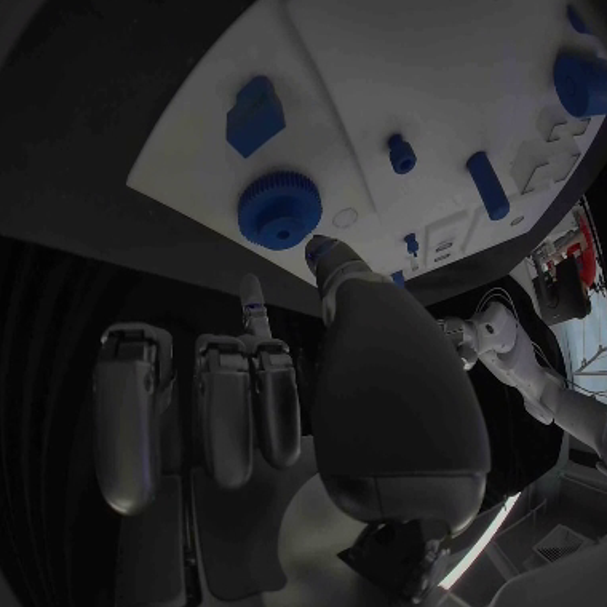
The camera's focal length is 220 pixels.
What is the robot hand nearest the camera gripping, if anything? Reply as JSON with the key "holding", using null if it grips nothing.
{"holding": null}
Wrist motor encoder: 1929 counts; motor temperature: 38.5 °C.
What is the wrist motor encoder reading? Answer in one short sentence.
The wrist motor encoder reads 1929 counts.
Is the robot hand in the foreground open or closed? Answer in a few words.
Partly open
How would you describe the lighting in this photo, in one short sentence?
The photo is dim, with a bright strip of light near the bottom right.
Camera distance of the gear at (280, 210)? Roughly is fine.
The gear at (280, 210) has a depth from the camera of 13 centimeters.
